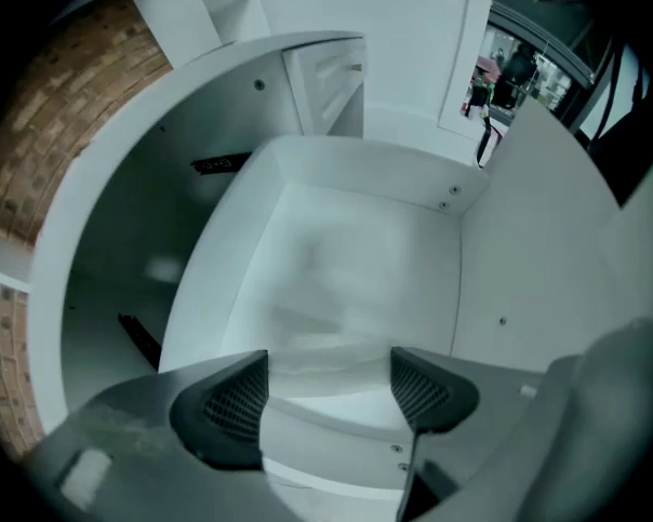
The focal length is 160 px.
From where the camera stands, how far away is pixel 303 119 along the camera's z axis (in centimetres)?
18.1

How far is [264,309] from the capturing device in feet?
0.598

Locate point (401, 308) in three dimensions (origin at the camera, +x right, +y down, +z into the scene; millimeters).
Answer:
(85, 53, 171)

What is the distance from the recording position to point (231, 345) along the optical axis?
0.172 meters

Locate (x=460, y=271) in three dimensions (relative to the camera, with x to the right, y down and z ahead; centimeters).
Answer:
(17.3, 1.2, 17.8)

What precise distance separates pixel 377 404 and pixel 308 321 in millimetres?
120

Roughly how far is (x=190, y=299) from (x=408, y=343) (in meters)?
0.237

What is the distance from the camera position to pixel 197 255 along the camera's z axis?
0.455 feet

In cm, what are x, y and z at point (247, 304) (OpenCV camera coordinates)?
(-9.9, 5.3, 18.6)

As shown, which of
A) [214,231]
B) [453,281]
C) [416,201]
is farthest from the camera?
[416,201]

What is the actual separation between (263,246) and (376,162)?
0.592 feet

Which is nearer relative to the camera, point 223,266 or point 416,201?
point 223,266

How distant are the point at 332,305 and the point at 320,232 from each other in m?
0.093

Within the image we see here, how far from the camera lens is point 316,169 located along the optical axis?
212 millimetres

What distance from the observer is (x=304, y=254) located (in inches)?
7.91

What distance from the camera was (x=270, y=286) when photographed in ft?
0.626

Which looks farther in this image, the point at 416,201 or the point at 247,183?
the point at 416,201

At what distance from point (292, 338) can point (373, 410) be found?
0.120 meters

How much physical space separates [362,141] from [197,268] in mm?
227

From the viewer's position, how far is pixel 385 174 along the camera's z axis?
190 millimetres

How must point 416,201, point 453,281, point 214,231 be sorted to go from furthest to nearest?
point 416,201 > point 453,281 > point 214,231

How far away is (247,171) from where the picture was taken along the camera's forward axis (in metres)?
0.172
